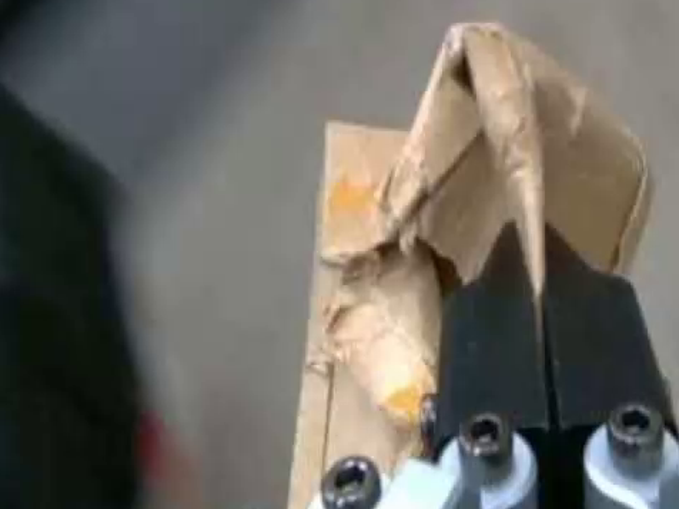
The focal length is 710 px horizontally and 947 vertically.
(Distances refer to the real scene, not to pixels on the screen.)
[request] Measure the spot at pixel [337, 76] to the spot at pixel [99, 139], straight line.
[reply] It comes to 286 mm.
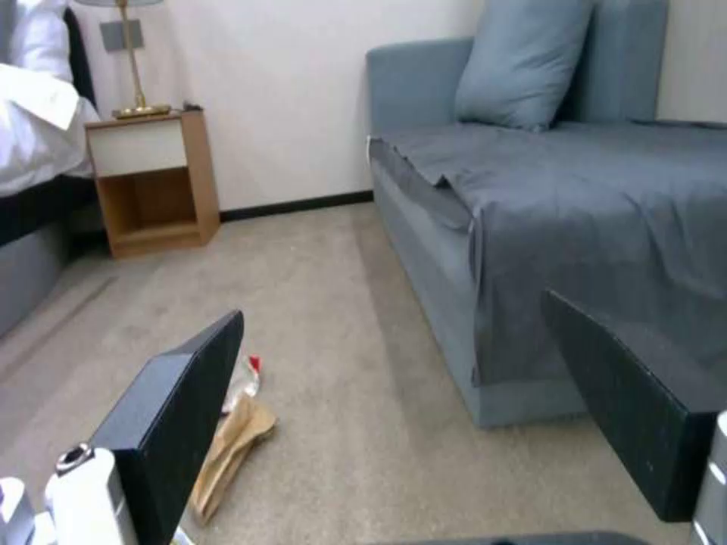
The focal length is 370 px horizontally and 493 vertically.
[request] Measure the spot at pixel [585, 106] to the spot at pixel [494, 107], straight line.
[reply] It comes to 290 mm.
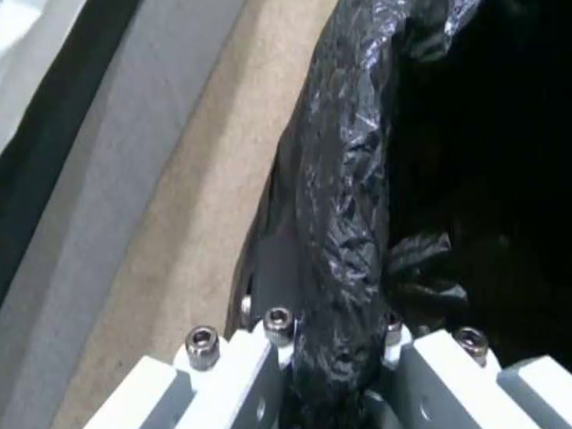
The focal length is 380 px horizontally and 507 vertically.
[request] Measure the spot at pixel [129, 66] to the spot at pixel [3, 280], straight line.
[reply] It comes to 244 mm.
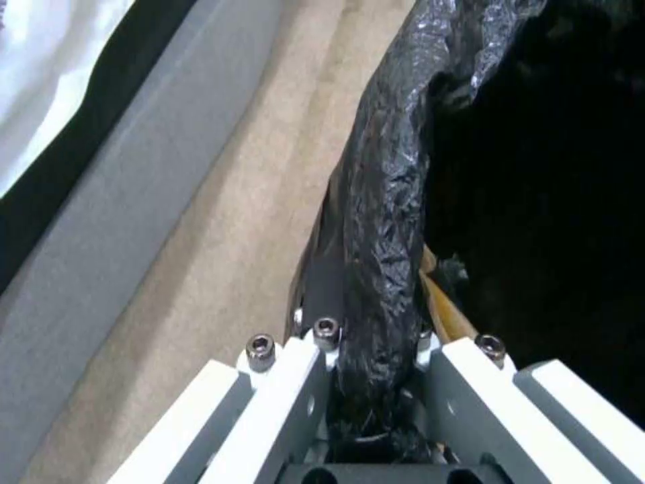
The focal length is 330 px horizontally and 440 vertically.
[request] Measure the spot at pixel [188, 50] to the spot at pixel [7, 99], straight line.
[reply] It comes to 294 mm.
